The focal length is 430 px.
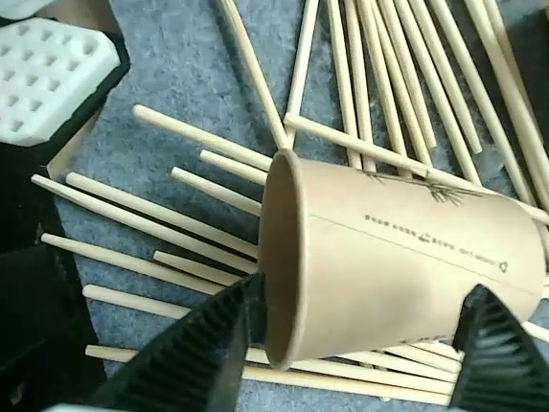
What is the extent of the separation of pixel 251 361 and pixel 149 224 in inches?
3.01

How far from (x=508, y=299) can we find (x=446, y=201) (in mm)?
37

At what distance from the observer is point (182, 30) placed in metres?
0.19

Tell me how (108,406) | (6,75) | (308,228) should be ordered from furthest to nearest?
(6,75), (308,228), (108,406)

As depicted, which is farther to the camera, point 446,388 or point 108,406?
point 446,388

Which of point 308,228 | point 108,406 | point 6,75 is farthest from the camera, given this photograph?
point 6,75

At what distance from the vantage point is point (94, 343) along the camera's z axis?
190 mm

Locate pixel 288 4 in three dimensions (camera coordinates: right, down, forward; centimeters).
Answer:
(0.6, -9.0, 19.3)

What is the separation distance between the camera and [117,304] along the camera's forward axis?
0.19m

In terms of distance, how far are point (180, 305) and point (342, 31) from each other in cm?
14.1

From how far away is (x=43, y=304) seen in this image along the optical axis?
185mm

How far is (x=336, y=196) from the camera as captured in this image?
0.12 m

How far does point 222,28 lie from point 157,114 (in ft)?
0.16

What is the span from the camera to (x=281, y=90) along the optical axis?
0.639 ft

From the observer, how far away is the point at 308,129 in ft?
0.62

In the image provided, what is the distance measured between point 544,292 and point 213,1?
19.8 cm

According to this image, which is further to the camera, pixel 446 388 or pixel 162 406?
pixel 446 388

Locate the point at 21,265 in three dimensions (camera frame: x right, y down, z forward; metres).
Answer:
(-0.101, 0.024, 0.178)

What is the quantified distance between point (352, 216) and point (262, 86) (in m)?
0.09

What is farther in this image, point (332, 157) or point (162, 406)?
point (332, 157)

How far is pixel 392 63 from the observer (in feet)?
0.63

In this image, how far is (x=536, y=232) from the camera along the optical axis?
0.14 m

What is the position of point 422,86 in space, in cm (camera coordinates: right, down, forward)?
(6.8, -5.5, 19.8)
